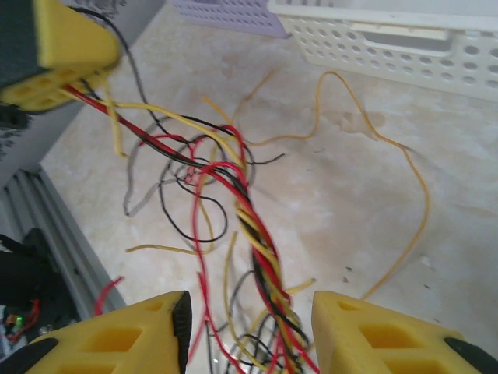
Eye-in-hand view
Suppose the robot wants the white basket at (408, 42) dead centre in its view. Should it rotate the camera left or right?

right

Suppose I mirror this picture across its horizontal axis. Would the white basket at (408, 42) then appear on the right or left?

right

